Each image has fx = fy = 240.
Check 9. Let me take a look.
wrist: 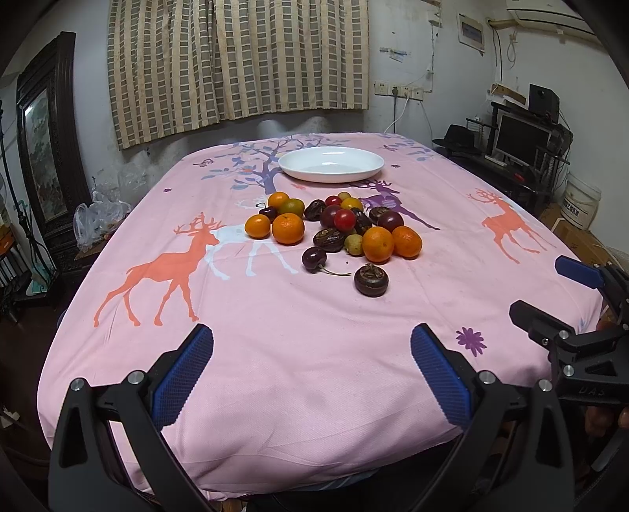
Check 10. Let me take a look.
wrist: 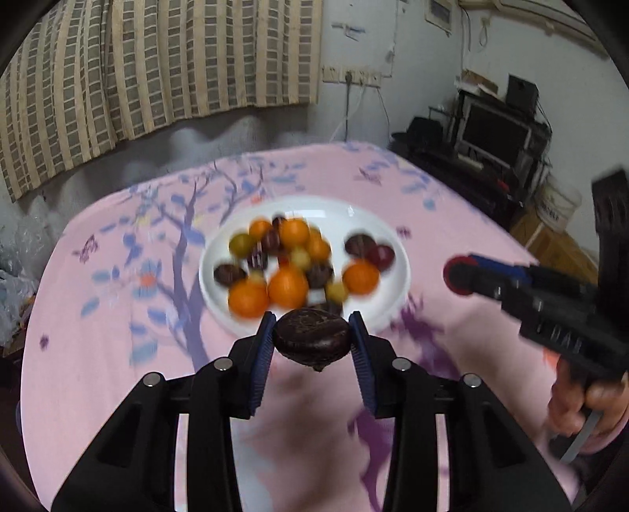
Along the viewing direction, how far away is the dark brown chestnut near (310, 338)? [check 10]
Approx. 9.9 centimetres.
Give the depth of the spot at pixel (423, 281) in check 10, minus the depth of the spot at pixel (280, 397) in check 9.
13.8 centimetres.
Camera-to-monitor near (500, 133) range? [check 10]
Approx. 91.5 centimetres.
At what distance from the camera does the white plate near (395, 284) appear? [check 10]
Approx. 27.3 centimetres.
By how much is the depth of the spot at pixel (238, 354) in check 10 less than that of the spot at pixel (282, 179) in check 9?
42.6 centimetres.
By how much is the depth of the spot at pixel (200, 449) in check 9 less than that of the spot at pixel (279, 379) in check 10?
8.4 centimetres.
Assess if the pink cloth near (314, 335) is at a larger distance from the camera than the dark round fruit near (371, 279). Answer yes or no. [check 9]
No.
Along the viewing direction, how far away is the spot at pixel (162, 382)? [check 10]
Approx. 6.4 centimetres.
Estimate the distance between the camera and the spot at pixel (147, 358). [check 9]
Approx. 19.1 centimetres.
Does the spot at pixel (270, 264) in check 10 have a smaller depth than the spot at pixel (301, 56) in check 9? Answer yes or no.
Yes.
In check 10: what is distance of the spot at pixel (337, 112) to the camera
Approx. 100.4 centimetres.
